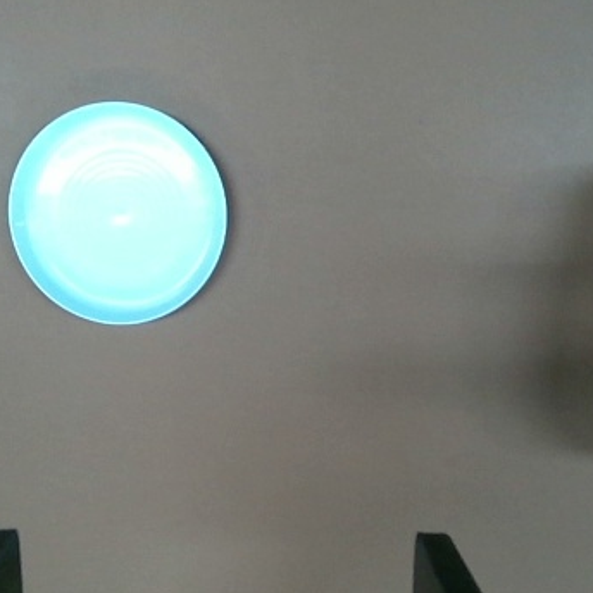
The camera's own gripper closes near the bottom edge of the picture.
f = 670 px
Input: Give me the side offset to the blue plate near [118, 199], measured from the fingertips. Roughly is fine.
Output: Left: 11 cm
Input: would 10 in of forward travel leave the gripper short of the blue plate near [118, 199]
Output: Yes
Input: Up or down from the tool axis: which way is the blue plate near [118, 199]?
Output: Up
